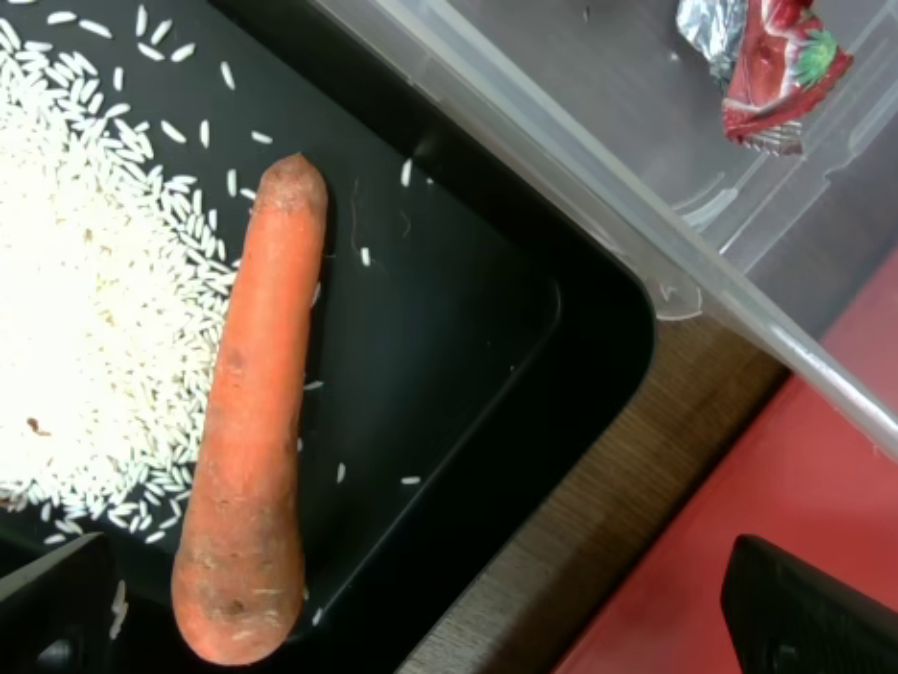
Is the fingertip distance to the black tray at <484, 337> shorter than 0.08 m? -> No.
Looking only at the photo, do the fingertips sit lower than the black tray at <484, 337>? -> Yes.
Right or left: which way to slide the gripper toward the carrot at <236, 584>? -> Left.
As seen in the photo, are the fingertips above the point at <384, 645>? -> Yes.
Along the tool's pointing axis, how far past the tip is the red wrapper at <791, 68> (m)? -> 0.101 m.
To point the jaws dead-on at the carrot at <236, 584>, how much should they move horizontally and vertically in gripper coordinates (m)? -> 0.052 m left, 0.061 m down.
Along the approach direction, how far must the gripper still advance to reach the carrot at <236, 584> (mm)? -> 53 mm.
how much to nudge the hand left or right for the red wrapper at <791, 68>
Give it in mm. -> 93 mm right.
